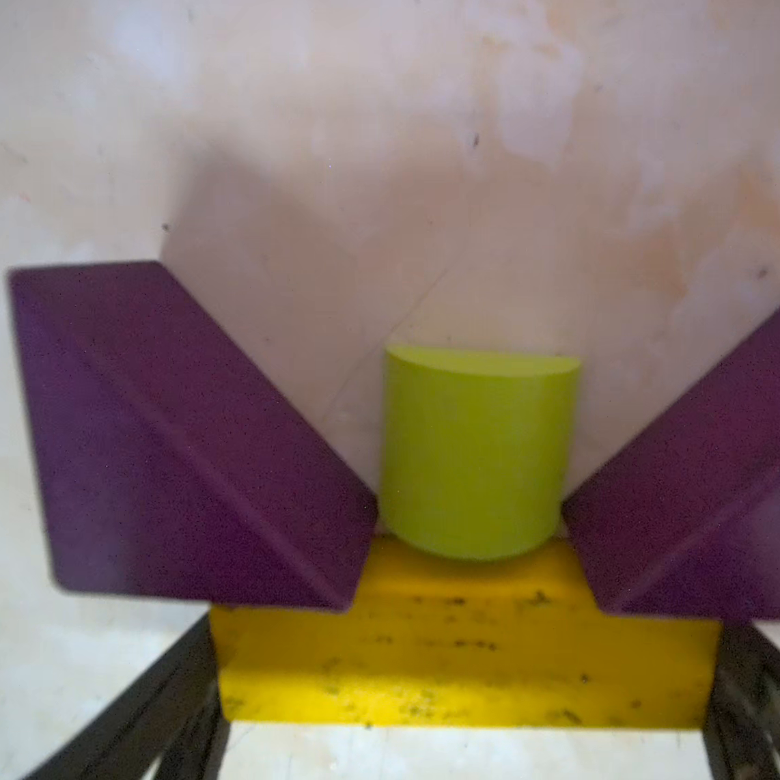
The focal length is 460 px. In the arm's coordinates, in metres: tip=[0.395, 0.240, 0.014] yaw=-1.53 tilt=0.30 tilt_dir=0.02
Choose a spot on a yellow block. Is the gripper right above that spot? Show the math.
Yellow block: pixel (457, 643)
Spot straight below the gripper: (448, 632)
Error right in the image ≈ 0.001 m
Error up in the image ≈ 0.010 m, ignoring height (the point only appears below the landing spot because of the viewpoint)
Image right, in the arm's axes = (cos(yaw), sin(yaw)) = (cos(-1.53), sin(-1.53)) = (0.041, -0.999)
Image up, in the arm's axes = (-sin(yaw), cos(yaw)) = (0.999, 0.041)
Move = error right × image right + error up × image up = 0.001 × (0.041, -0.999) + 0.010 × (0.999, 0.041) = (0.010, -0.001) m
Goal = tip + move = (0.395, 0.240) + (0.010, -0.001) = (0.405, 0.239) m
Distance to move = √(0.010² + (-0.001)²) = 0.010 m
Lined up (within 0.02 m)? 0.010 < 0.02, so yes
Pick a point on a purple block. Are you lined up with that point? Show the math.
Purple block: pixel (753, 512)
Spot straight below the gripper: (448, 632)
Error right in the image ≈ 0.041 m
Error up in the image ≈ 0.038 m
Image right, in the arm's axes = (cos(yaw), sin(yaw)) = (cos(-1.53), sin(-1.53)) = (0.041, -0.999)
Image up, in the arm's axes = (-sin(yaw), cos(yaw)) = (0.999, 0.041)
Move = error right × image right + error up × image up = 0.041 × (0.041, -0.999) + 0.038 × (0.999, 0.041) = (0.040, -0.039) m
Goal = tip + move = (0.395, 0.240) + (0.040, -0.039) = (0.435, 0.201) m
Distance to move = √(0.040² + (-0.039)²) = 0.056 m
Lined up (within 0.02 m)? 0.056 ≥ 0.02, so no
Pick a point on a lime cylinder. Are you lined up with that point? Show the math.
Lime cylinder: pixel (475, 495)
Spot straight below the gripper: (448, 632)
Error right in the image ≈ 0.004 m
Error up in the image ≈ 0.035 m
Image right, in the arm's axes = (cos(yaw), sin(yaw)) = (cos(-1.53), sin(-1.53)) = (0.041, -0.999)
Image up, in the arm's axes = (-sin(yaw), cos(yaw)) = (0.999, 0.041)
Move = error right × image right + error up × image up = 0.004 × (0.041, -0.999) + 0.035 × (0.999, 0.041) = (0.035, -0.003) m
Goal = tip + move = (0.395, 0.240) + (0.035, -0.003) = (0.430, 0.237) m
Distance to move = √(0.035² + (-0.003)²) = 0.035 m
Lined up (within 0.02 m)? 0.035 ≥ 0.02, so no
